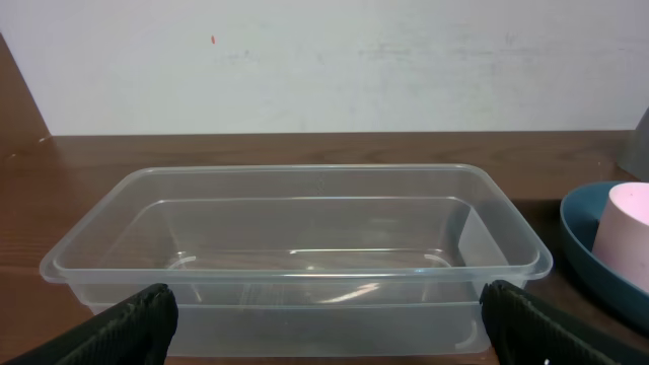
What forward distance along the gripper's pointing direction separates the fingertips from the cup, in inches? 5.5 inches.
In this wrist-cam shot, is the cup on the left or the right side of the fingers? Right.
